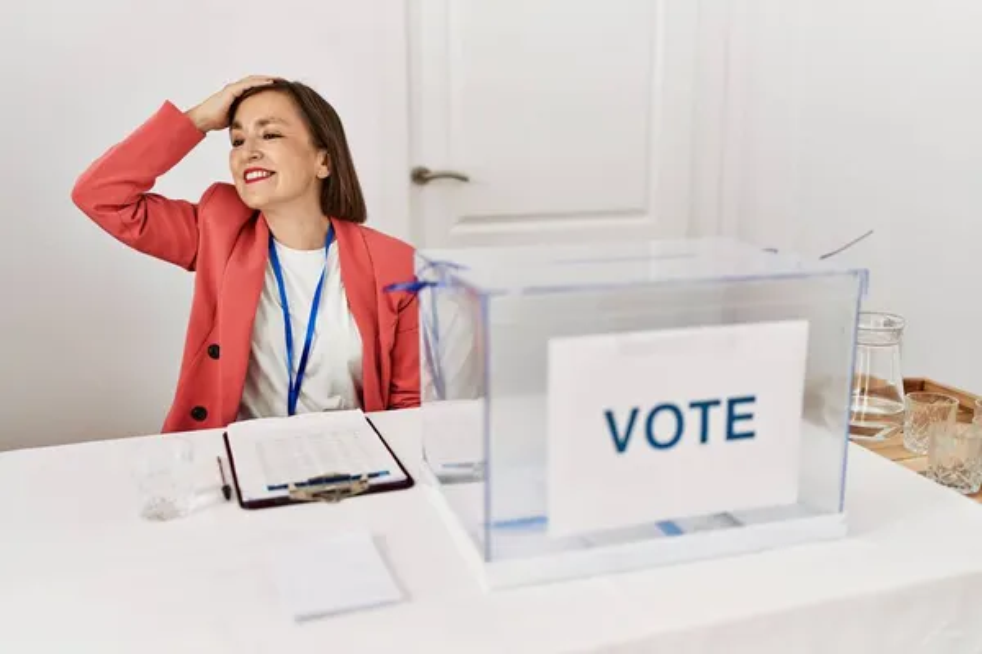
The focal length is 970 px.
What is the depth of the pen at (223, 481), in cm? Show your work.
Edges: (216, 457), (229, 500)
True size across the line of sight: about 4.9 cm
Size in the image = sqrt((229 - 216)^2 + (500 - 457)^2) = 45 px
Distance from the camera = focal length * true size / size in the image = 970 * 4.9 / 45 = 105.6 cm
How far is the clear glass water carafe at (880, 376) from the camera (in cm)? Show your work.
Edges: (884, 312), (874, 441)
True size across the line of sight: about 18.4 cm
Size in the image = sqrt((884 - 874)^2 + (441 - 312)^2) = 129 px
Distance from the camera = focal length * true size / size in the image = 970 * 18.4 / 129 = 138.4 cm
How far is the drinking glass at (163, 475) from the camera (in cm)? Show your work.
Edges: (166, 441), (166, 520)
True size across the line of sight: about 8.6 cm
Size in the image = 520 - 441 = 79 px
Distance from the camera = focal length * true size / size in the image = 970 * 8.6 / 79 = 105.6 cm
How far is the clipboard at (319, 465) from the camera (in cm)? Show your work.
Edges: (233, 477), (397, 456)
True size across the line of sight: about 17.9 cm
Size in the image = sqrt((397 - 233)^2 + (477 - 456)^2) = 165 px
Distance from the camera = focal length * true size / size in the image = 970 * 17.9 / 165 = 105.2 cm
